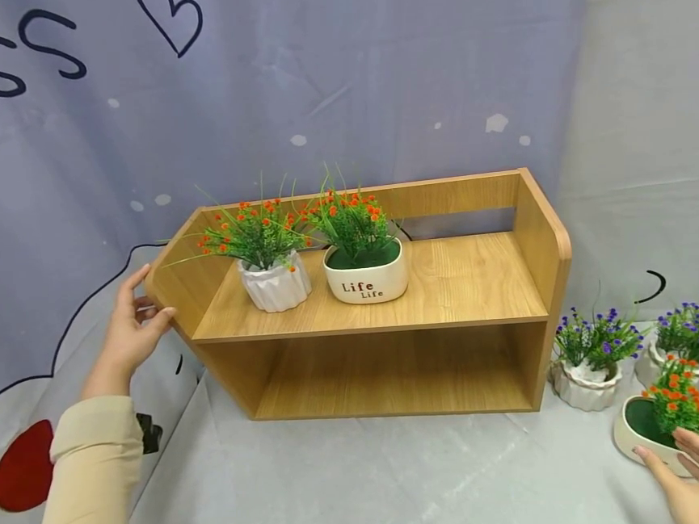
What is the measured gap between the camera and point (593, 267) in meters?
0.680

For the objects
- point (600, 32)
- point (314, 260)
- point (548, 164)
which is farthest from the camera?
point (314, 260)

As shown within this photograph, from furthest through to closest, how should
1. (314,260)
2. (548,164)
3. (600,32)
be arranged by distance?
(314,260) > (548,164) > (600,32)

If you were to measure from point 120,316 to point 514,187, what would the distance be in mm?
545

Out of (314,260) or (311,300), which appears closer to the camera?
(311,300)

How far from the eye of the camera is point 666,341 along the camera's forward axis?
0.588m

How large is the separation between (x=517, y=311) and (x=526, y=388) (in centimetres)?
24.7

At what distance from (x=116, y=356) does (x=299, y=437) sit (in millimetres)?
372

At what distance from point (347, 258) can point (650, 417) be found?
19.60 inches

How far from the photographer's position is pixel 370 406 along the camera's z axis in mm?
702

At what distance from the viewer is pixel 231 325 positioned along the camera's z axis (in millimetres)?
577

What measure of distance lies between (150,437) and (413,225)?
0.463 metres

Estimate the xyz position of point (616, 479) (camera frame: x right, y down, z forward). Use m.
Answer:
(0.373, 0.337, 0.530)

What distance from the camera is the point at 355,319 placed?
0.532 meters

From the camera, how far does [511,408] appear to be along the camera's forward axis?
2.089ft

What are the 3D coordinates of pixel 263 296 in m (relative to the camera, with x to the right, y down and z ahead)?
(-0.118, 0.054, 0.556)

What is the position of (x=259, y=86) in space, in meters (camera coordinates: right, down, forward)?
(-0.119, -0.256, 0.535)

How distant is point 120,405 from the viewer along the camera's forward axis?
0.402 meters

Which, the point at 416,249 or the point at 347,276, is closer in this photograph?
the point at 347,276

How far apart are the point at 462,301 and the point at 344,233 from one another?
185 millimetres

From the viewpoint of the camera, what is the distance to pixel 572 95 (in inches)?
19.55

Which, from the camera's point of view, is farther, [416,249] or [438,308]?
[416,249]

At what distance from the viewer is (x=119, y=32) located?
522mm
